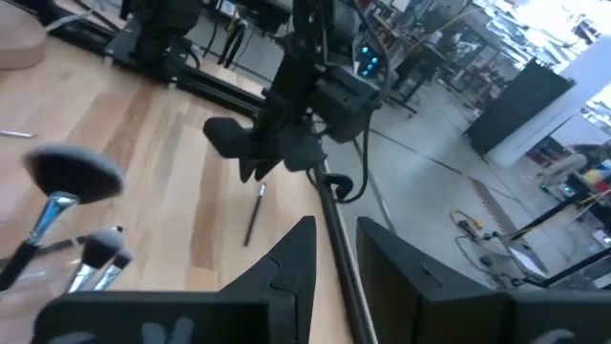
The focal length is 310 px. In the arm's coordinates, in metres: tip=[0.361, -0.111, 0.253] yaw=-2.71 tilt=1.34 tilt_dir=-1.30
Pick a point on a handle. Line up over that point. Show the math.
Handle: pixel (22, 257)
Going straight down, the gripper lands: below the picture
Offset right in the picture ~ -0.126 m
Offset up in the picture ~ 0.069 m
Picture right, in the arm's axes = (cos(yaw), sin(yaw)) = (cos(-2.71), sin(-2.71)) = (-0.908, -0.418)
Picture up, in the arm's axes = (-sin(yaw), cos(yaw)) = (0.418, -0.908)
Move = offset right * picture right + offset up * picture up = -0.126 * (-0.908, -0.418) + 0.069 * (0.418, -0.908) = (0.143, -0.010) m
Target = tip + move = (0.361, -0.111) + (0.143, -0.010) = (0.504, -0.121) m
Length of the move = sqrt(0.143**2 + (-0.010)**2) = 0.143 m
Lined up to begin with (within 0.02 m)? 0.143 >= 0.02, so no
